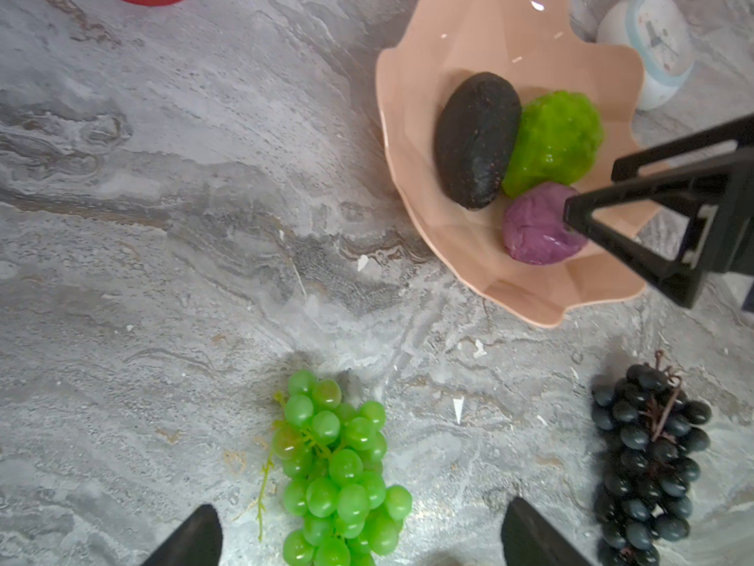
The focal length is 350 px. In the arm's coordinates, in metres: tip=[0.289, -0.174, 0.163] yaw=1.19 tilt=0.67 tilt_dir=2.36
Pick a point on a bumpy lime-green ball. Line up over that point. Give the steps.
Bumpy lime-green ball: pixel (559, 135)
Going straight down, the gripper lands at: (299, 444)
Error right in the picture ≈ 0.174 m
Error up in the picture ≈ 0.194 m
Picture right, in the arm's axes = (cos(yaw), sin(yaw)) = (cos(1.19), sin(1.19)) = (0.372, 0.928)
Picture up, in the arm's axes = (-sin(yaw), cos(yaw)) = (-0.928, 0.372)
Move = error right · picture right + error up · picture up = 0.174 · (0.372, 0.928) + 0.194 · (-0.928, 0.372) = (-0.115, 0.234) m
Goal = tip + move = (0.289, -0.174) + (-0.115, 0.234) = (0.174, 0.060) m
Length of the move = √((-0.115)² + 0.234²) = 0.261 m
Lined up before the move (within 0.02 m)? 0.261 ≥ 0.02, so no
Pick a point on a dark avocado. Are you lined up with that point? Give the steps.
Dark avocado: pixel (480, 115)
Going straight down, the gripper lands at: (299, 444)
Error right in the picture ≈ 0.117 m
Error up in the picture ≈ 0.203 m
Picture right, in the arm's axes = (cos(yaw), sin(yaw)) = (cos(1.19), sin(1.19)) = (0.372, 0.928)
Picture up, in the arm's axes = (-sin(yaw), cos(yaw)) = (-0.928, 0.372)
Move = error right · picture right + error up · picture up = 0.117 · (0.372, 0.928) + 0.203 · (-0.928, 0.372) = (-0.145, 0.184) m
Goal = tip + move = (0.289, -0.174) + (-0.145, 0.184) = (0.144, 0.010) m
Length of the move = √((-0.145)² + 0.184²) = 0.234 m
Lined up (within 0.02 m)? 0.234 ≥ 0.02, so no
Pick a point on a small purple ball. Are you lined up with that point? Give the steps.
Small purple ball: pixel (539, 240)
Going straight down, the gripper lands at: (299, 444)
Error right in the picture ≈ 0.163 m
Error up in the picture ≈ 0.125 m
Picture right, in the arm's axes = (cos(yaw), sin(yaw)) = (cos(1.19), sin(1.19)) = (0.372, 0.928)
Picture up, in the arm's axes = (-sin(yaw), cos(yaw)) = (-0.928, 0.372)
Move = error right · picture right + error up · picture up = 0.163 · (0.372, 0.928) + 0.125 · (-0.928, 0.372) = (-0.055, 0.198) m
Goal = tip + move = (0.289, -0.174) + (-0.055, 0.198) = (0.234, 0.024) m
Length of the move = √((-0.055)² + 0.198²) = 0.205 m
Lined up (within 0.02 m)? 0.205 ≥ 0.02, so no
